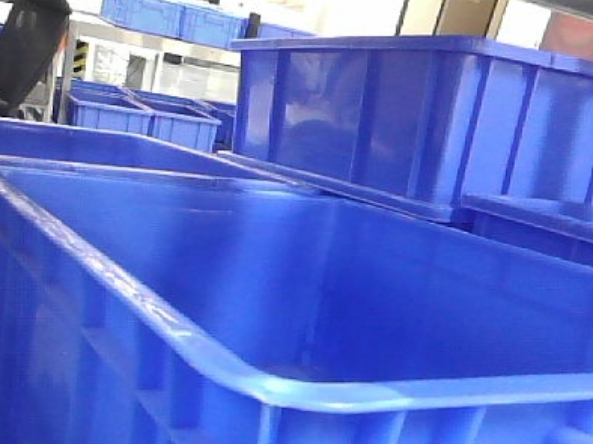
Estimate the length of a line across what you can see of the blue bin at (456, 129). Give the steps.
True size ≈ 16.9 cm
Edges: (452, 219), (461, 37)
Apparent size = √((461 − 452)² + (219 − 37)²) = 182 px
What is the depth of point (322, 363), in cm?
66.7
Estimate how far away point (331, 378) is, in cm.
65.6
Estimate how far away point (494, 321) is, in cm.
49.9
